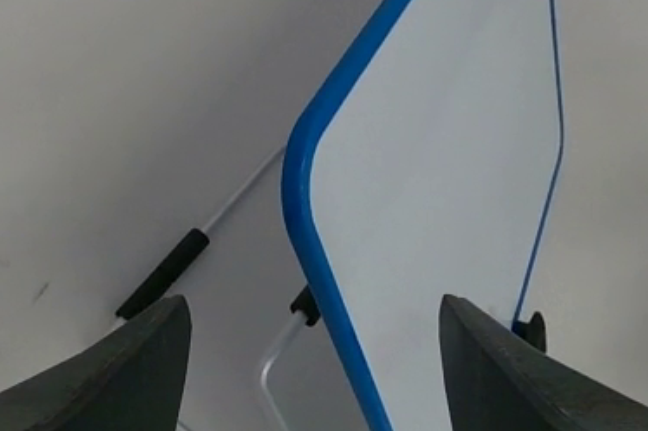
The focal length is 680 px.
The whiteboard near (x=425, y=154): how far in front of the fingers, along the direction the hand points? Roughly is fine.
4 inches
